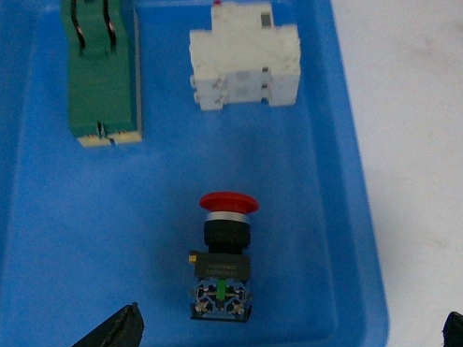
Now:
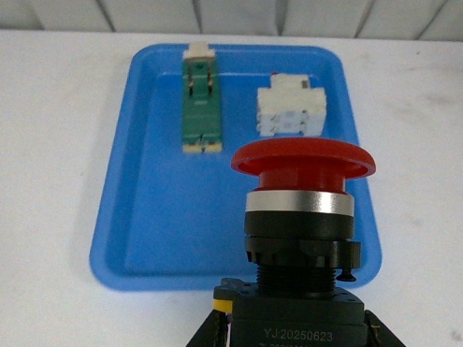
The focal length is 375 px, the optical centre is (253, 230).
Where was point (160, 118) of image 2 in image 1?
[46, 88]
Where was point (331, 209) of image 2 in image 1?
moved
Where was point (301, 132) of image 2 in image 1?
[264, 102]
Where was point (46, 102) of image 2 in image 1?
out of view
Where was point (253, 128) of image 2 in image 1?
[189, 98]
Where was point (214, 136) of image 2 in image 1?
[122, 122]
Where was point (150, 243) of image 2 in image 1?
[32, 307]
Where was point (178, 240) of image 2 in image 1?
[75, 299]
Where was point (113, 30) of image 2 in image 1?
out of view
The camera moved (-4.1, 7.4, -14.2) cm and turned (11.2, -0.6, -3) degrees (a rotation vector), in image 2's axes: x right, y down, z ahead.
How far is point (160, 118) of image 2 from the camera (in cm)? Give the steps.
Same point in image 1: (46, 88)
Lens distortion: small
Without the rotation = (46, 88) rotated by (-11.2, 0.6, 3) degrees = (67, 158)
Shift in x = 67 − 160 = -93 px
Pixels from centre = 67 − 253 = -186 px
Depth = (focal length × move right − pixels from centre × move ahead) ÷ shift = (375 × (-4.1) − (-186) × (-14.2)) ÷ (-93) = (-1537.5 − 2641.2) ÷ (-93) = -4178.7 ÷ (-93) = 44.9 cm
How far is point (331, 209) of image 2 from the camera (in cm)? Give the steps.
Same point in image 1: it moved, so can't triangulate
Estimated depth ≈ 8.5 cm
